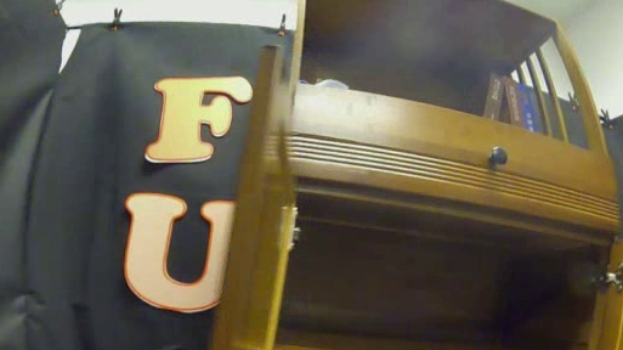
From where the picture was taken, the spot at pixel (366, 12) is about 88 centimetres away.
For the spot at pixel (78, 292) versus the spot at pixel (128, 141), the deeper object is the spot at pixel (128, 141).
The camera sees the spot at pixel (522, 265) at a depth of 77 centimetres.
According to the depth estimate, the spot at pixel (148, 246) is 93 centimetres from the camera.
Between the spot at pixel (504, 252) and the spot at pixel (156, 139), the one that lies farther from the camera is the spot at pixel (156, 139).
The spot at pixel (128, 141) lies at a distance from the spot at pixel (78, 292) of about 51 centimetres.
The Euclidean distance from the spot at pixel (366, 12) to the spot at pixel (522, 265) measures 74 centimetres.
